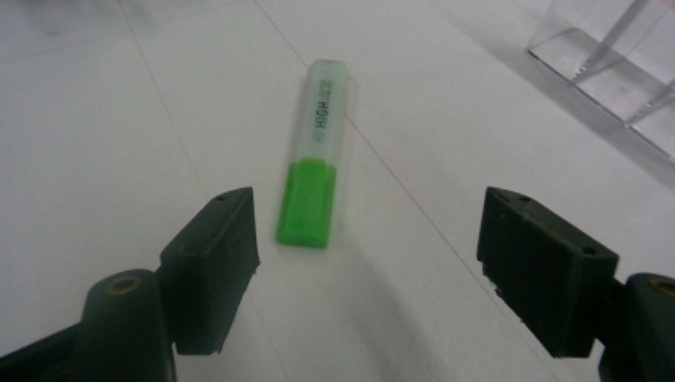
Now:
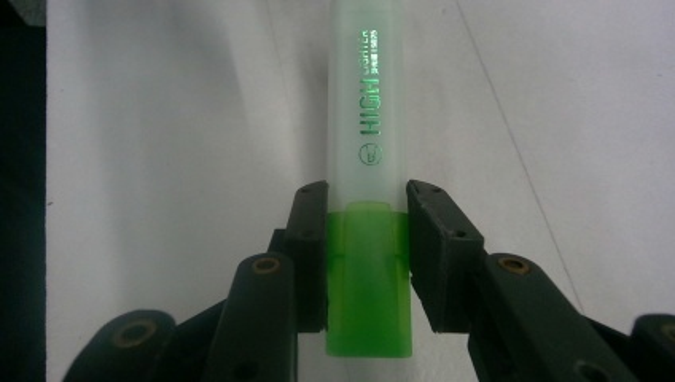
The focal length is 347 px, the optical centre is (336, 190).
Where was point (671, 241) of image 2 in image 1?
[497, 183]
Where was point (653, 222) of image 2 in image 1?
[482, 173]
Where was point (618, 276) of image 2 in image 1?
[472, 216]
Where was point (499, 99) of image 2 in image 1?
[351, 122]
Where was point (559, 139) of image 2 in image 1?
[401, 137]
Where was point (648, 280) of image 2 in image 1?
hidden
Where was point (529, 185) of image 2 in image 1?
[389, 172]
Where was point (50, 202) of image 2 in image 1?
out of view
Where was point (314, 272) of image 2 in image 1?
on the gripper
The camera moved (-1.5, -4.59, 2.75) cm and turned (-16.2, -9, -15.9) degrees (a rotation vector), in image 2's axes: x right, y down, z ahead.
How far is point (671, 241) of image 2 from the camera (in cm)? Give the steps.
In image 1: (497, 183)
Lens distortion: small
Without the rotation = (497, 183) rotated by (16.2, 9, 15.9) degrees = (584, 137)
Parallax in y = 137 - 241 = -104 px
Pixels from centre = 137 - 190 = -53 px
Depth = (focal length * move down - pixels from centre * move ahead) / parallax = (347 * (-4.59) - (-53) * 2.75) / (-104) = (-1592.73 - (-145.75)) / (-104) = -1446.98 / (-104) = 13.9 cm
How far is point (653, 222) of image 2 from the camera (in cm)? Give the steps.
In image 1: (482, 173)
Lens distortion: small
Without the rotation = (482, 173) rotated by (16.2, 9, 15.9) degrees = (572, 121)
Parallax in y = 121 - 222 = -101 px
Pixels from centre = 121 - 190 = -69 px
Depth = (focal length * move down - pixels from centre * move ahead) / parallax = (347 * (-4.59) - (-69) * 2.75) / (-101) = (-1592.73 - (-189.75)) / (-101) = -1402.98 / (-101) = 13.9 cm
